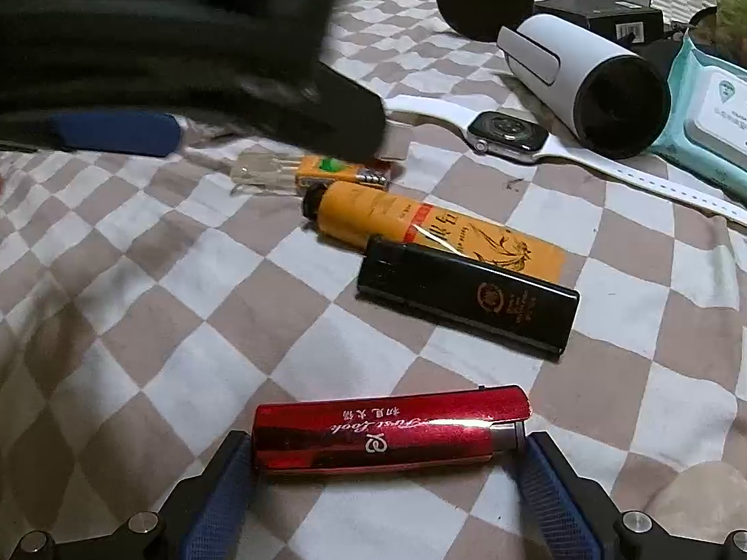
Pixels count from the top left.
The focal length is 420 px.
1. How wide do my fingers need to spread to hold the shiny red metallic lighter at (411, 432), in mm? Answer in a sentence.
The real width of the shiny red metallic lighter at (411, 432) is roughly 21 millimetres.
2. Give me the depth of the shiny red metallic lighter at (411, 432). Use mm. Answer in a sentence.
The camera sees the shiny red metallic lighter at (411, 432) at a depth of 111 millimetres.
3. what is distance of the orange tube at (346, 211) to the camera
Use mm. Answer in a sentence.
From the viewpoint of this photo, the orange tube at (346, 211) is 166 millimetres away.
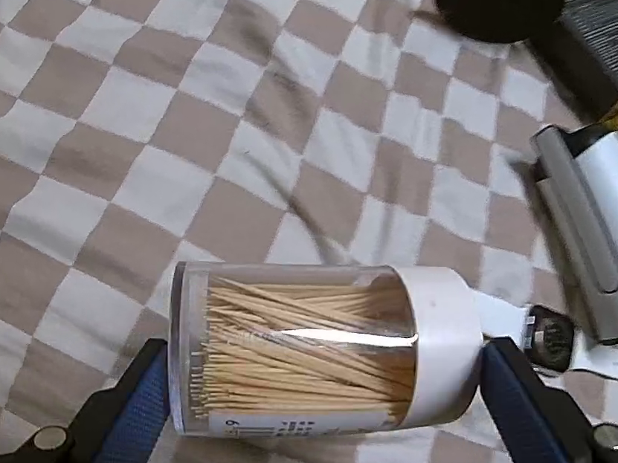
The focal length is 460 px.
4. How wide do my fingers need to spread to hold the white container at (274, 349), in mm? Answer in a sentence.
The real width of the white container at (274, 349) is roughly 45 millimetres.
5. Give me the depth of the white container at (274, 349). Use mm. Answer in a sentence.
The camera sees the white container at (274, 349) at a depth of 110 millimetres.
